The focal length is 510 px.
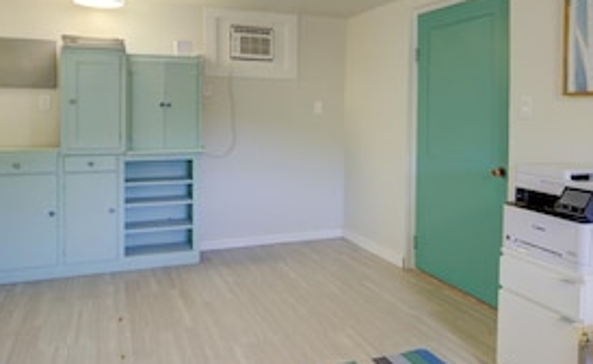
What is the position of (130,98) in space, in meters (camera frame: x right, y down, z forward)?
(-1.29, -0.67, 4.02)

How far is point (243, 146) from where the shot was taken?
15.6ft

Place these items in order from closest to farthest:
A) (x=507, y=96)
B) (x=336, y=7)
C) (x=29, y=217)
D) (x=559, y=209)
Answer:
(x=559, y=209) < (x=507, y=96) < (x=29, y=217) < (x=336, y=7)

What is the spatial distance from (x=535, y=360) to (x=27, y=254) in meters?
3.34

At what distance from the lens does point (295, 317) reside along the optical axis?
10.4 feet

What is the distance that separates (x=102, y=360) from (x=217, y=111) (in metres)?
2.51

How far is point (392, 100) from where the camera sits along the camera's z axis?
424 centimetres

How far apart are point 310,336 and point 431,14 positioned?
246 cm

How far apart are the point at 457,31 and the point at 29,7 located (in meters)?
3.24

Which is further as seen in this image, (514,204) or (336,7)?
(336,7)

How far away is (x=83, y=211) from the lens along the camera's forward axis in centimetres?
389

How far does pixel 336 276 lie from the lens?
157 inches

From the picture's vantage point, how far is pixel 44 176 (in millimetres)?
3744

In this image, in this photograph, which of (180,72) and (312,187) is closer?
(180,72)

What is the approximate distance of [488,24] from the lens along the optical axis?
10.6 feet

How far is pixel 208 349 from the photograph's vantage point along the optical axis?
9.07 feet

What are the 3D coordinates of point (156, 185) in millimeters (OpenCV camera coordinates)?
(-1180, 10, 4400)

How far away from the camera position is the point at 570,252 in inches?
81.8

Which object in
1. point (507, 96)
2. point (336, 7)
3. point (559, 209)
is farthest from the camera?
point (336, 7)

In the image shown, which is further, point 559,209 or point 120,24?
point 120,24

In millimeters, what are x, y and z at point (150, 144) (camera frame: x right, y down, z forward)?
(-1158, -318, 4106)

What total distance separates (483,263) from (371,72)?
201cm

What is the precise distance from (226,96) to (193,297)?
1917mm
